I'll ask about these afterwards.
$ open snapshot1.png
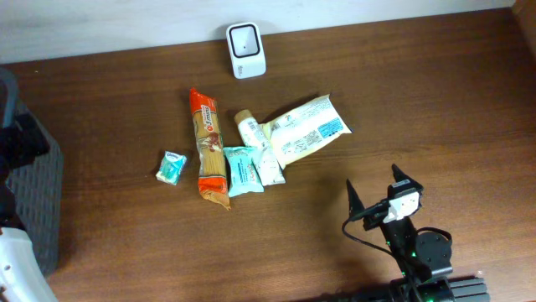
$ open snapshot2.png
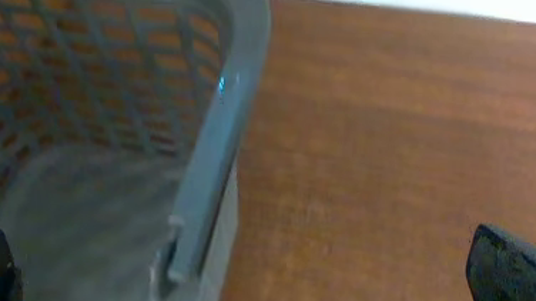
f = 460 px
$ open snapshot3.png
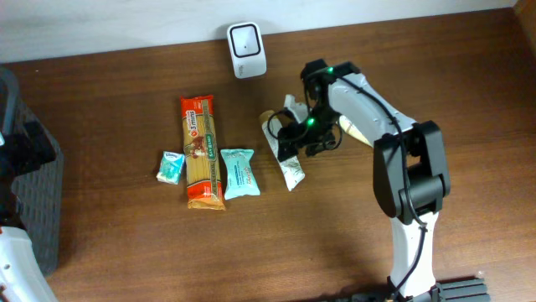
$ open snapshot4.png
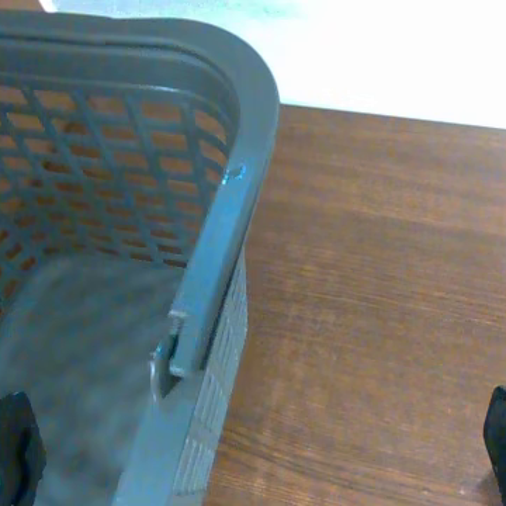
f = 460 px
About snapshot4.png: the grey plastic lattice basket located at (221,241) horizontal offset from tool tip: 0.016m to the left
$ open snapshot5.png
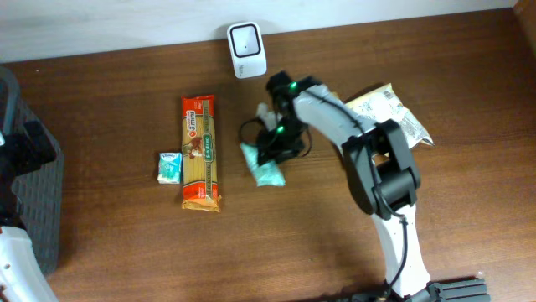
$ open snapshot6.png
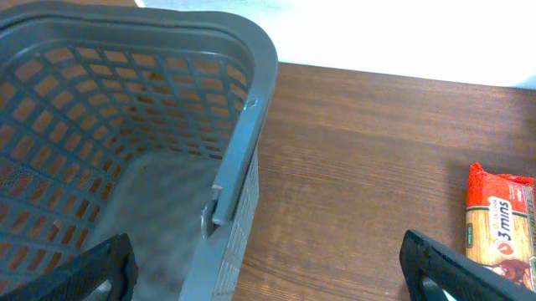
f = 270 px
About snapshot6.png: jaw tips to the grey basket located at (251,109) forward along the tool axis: 0.107m
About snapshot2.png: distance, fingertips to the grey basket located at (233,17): 0.144m
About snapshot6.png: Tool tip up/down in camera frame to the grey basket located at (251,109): up
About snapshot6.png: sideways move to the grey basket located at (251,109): 0.011m to the left
